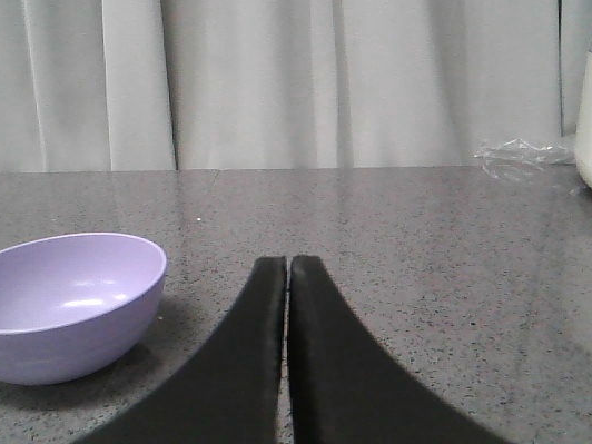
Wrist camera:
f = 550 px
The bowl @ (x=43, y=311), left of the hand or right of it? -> left
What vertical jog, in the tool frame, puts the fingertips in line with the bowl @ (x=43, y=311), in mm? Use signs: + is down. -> 164
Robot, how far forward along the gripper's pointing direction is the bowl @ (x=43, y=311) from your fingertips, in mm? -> 221
